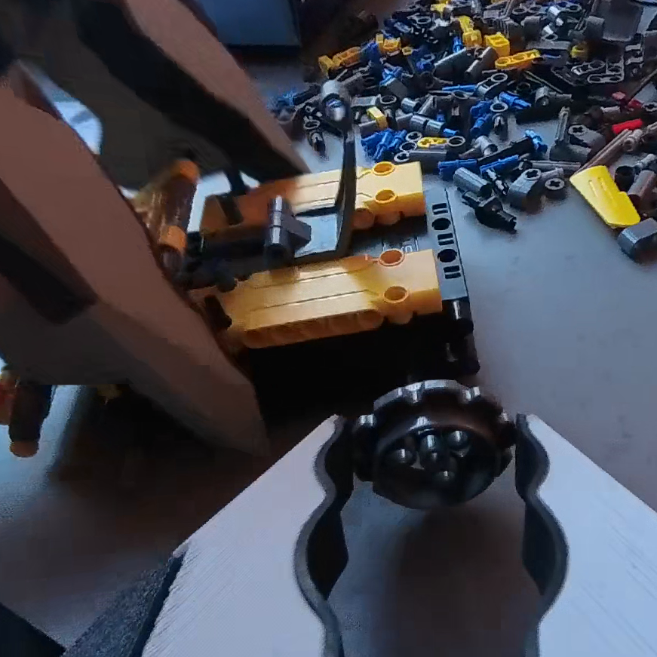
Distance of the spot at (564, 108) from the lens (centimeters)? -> 27.7 centimeters
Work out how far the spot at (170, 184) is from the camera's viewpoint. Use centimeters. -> 20.7 centimeters
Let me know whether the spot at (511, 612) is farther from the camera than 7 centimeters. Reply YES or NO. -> YES
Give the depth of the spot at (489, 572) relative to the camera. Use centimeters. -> 13.8 centimeters
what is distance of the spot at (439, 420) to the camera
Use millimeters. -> 130 millimeters
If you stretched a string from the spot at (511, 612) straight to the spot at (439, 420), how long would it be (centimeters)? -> 5.1 centimeters
